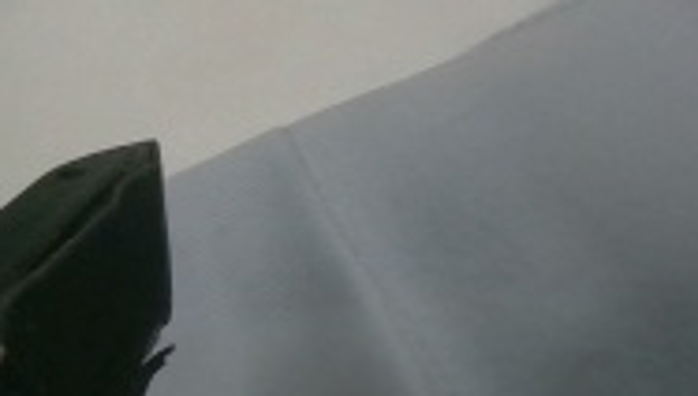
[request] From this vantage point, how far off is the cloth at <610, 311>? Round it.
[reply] 0.14 meters
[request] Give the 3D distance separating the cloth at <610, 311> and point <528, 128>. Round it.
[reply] 0.04 meters
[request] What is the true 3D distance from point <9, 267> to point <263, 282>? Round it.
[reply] 0.10 meters
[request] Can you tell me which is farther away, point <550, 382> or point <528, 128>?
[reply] point <528, 128>
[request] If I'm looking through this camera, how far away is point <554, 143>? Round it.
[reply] 0.16 meters
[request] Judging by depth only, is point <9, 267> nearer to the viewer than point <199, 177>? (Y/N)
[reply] Y
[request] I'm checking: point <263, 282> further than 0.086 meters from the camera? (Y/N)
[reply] Y
